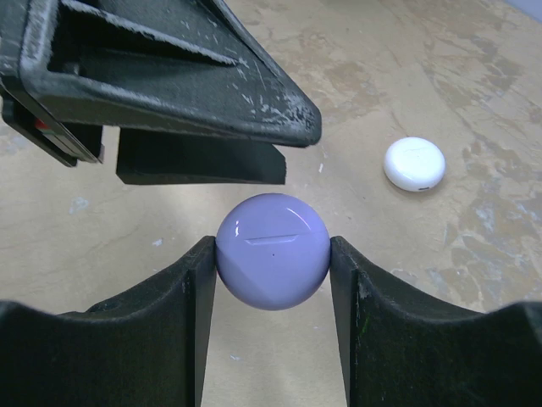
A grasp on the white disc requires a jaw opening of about 4.7 centimetres.
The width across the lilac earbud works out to 4.6 centimetres.
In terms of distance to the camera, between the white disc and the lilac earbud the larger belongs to the white disc.
